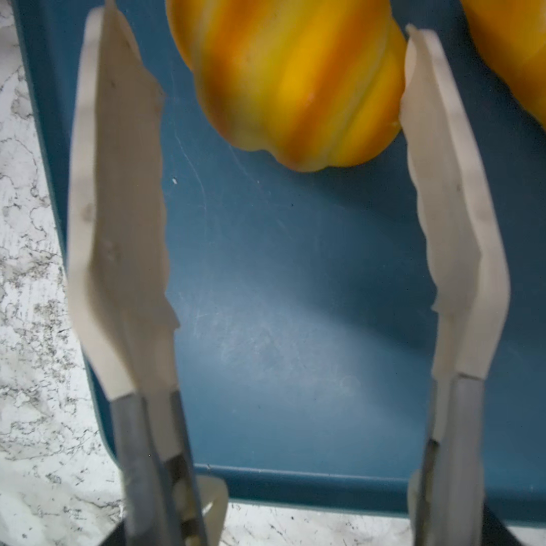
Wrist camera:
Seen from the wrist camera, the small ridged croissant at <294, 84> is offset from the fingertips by 0.4 cm left.
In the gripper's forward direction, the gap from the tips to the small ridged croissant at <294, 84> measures 5.0 cm.
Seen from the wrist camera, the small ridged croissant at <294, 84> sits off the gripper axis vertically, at 9.3 cm up.
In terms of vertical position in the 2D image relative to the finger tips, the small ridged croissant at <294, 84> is further up.
